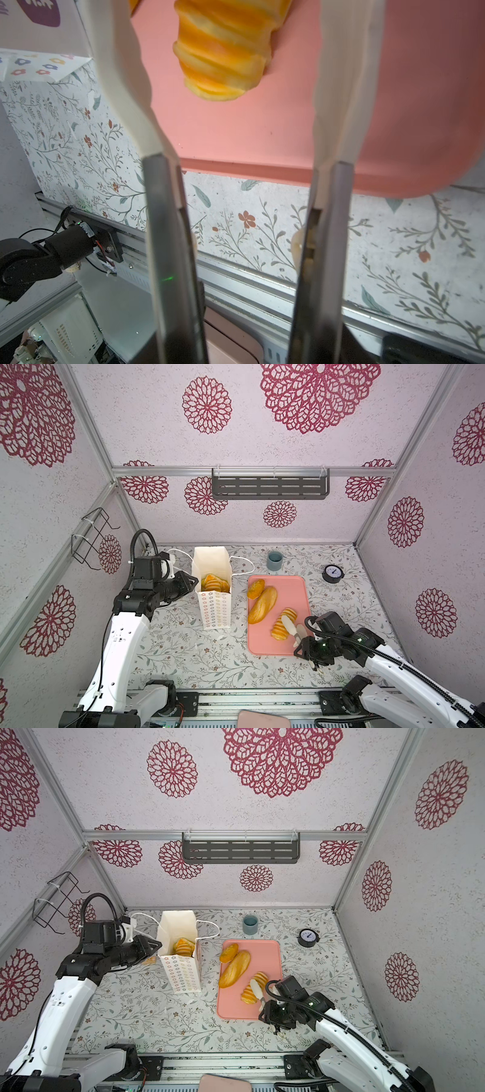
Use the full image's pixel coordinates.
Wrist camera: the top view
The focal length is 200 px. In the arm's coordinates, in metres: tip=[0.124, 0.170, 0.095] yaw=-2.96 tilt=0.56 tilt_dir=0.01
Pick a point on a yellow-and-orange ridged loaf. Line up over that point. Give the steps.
Yellow-and-orange ridged loaf: at (225, 56)
Spot straight below the gripper: (307, 208)
Error right in the picture: about -0.045 m
Error up in the picture: about 0.099 m
Picture right, in the arm's axes = (cos(yaw), sin(yaw)) = (cos(-2.96), sin(-2.96)) = (-0.984, -0.181)
Picture up, in the arm's axes = (-sin(yaw), cos(yaw)) = (0.181, -0.984)
Move = error right * picture right + error up * picture up = -0.045 * (-0.984, -0.181) + 0.099 * (0.181, -0.984) = (0.062, -0.089) m
Target = tip + move = (0.124, 0.170) + (0.062, -0.089) = (0.186, 0.081) m
Distance to move = sqrt(0.062^2 + (-0.089)^2) = 0.108 m
Lined up before moving (within 0.02 m)? 0.108 >= 0.02, so no
